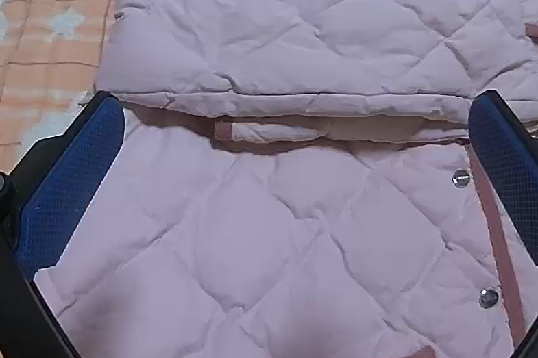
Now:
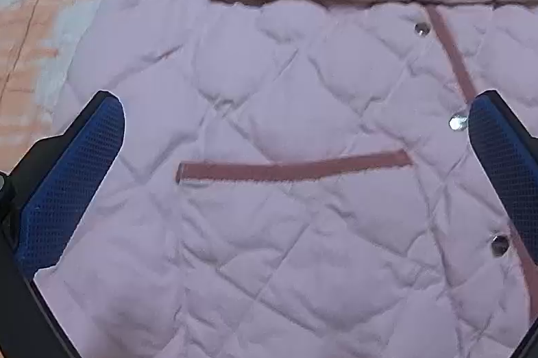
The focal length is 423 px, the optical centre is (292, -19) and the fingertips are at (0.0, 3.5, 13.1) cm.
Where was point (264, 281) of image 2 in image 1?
out of view
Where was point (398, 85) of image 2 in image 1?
[431, 265]
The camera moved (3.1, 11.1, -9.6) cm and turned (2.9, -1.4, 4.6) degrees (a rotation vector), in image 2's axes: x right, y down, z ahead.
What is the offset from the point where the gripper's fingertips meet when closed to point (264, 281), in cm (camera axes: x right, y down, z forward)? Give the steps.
Match in image 1: out of view, so can't triangulate
Depth by eye: about 17.9 cm
Right of the camera: about -1.5 cm
Down from the camera: about 15.6 cm
Offset = (right, down, depth) - fingertips = (-1.5, 15.6, 17.9) - (0.0, 3.5, 13.1) = (-1.5, 12.1, 4.8) cm
Is that point where the fingertips would close? no
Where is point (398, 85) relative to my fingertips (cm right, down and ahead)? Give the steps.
Match in image 1: (431, 265)
Lens distortion: too large to triangulate
Depth by eye: about 30.0 cm
Right of the camera: about 7.8 cm
Down from the camera: about 7.7 cm
Offset = (right, down, depth) - fingertips = (7.8, 7.7, 30.0) - (0.0, 3.5, 13.1) = (7.8, 4.2, 16.9) cm
Is that point where the fingertips would close? no
